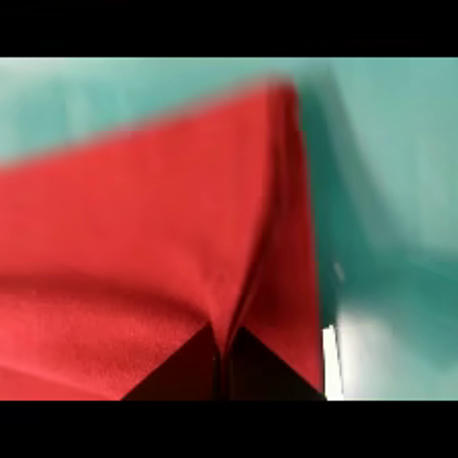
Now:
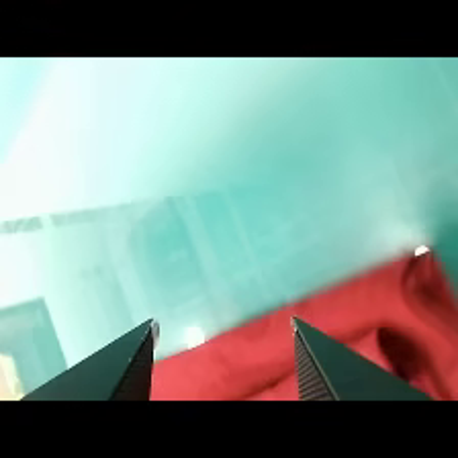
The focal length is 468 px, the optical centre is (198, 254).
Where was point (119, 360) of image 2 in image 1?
on the gripper
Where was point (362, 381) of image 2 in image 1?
on the gripper
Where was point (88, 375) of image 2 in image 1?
on the gripper
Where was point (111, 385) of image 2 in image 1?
on the gripper
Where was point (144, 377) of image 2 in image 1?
on the gripper
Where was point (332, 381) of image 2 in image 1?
on the gripper
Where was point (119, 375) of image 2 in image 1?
on the gripper
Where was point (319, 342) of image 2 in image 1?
on the gripper
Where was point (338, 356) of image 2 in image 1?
on the gripper
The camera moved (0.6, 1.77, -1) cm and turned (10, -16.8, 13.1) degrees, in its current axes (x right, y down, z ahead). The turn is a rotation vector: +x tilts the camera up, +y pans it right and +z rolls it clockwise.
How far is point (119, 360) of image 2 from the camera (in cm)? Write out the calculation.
In image 1: it moves with the camera, so can't triangulate
Depth ≈ 13.0 cm
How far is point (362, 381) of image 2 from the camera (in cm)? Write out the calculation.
In image 1: it moves with the camera, so can't triangulate
Depth ≈ 11.4 cm
